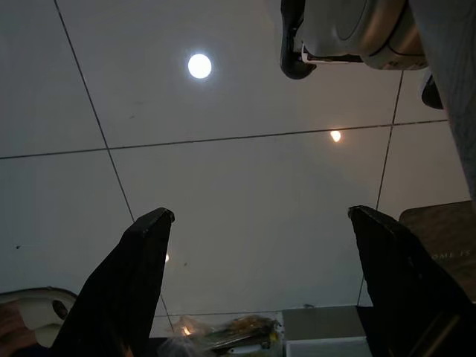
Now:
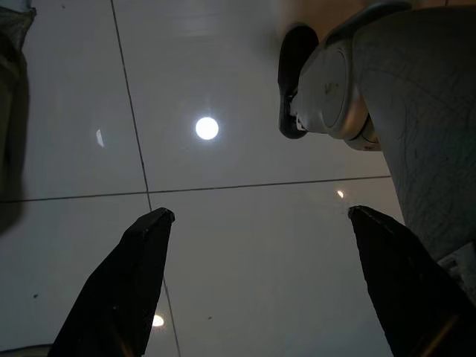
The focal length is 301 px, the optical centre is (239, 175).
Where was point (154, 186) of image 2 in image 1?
[114, 141]
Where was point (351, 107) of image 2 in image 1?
moved
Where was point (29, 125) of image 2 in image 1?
out of view
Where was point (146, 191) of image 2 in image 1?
[105, 147]
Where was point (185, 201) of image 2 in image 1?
[147, 158]
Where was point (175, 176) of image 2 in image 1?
[133, 132]
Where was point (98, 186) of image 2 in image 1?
[55, 144]
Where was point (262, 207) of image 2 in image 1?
[227, 162]
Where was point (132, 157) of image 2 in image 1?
[85, 113]
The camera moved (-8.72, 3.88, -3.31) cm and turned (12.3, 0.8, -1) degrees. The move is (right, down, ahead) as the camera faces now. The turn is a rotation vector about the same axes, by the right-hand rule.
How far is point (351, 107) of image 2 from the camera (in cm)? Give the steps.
Same point in image 1: it moved, so can't triangulate
Depth by eye: about 20.3 cm
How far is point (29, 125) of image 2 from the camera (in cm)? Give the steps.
Same point in image 1: out of view, so can't triangulate
Depth by eye: about 61.9 cm
